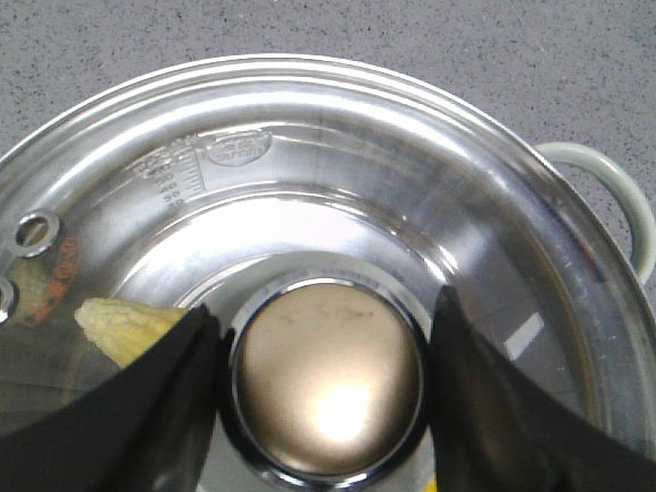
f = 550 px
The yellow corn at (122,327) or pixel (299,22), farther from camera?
pixel (299,22)

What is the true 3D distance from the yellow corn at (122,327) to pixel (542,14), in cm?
36.5cm

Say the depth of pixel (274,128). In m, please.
0.211m

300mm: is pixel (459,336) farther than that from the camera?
no

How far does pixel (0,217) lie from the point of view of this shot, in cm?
17.3cm

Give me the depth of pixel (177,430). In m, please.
0.091m

